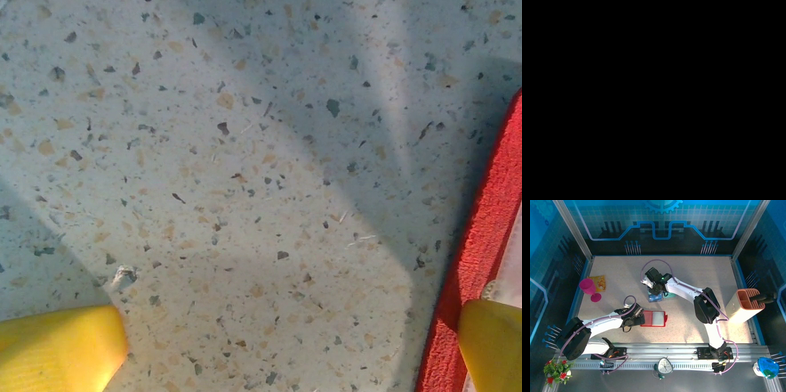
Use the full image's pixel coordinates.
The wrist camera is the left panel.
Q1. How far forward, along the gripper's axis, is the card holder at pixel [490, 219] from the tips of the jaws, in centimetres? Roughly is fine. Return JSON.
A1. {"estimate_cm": 1}

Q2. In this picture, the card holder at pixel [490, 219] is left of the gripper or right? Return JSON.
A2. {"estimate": "right"}

